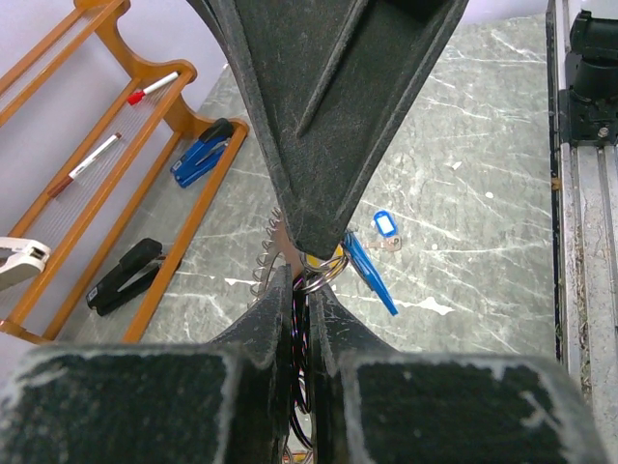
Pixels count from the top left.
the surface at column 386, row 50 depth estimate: 10 cm
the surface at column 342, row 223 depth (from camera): 11 cm
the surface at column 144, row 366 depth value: 3 cm
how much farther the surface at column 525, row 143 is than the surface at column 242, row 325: 44 cm
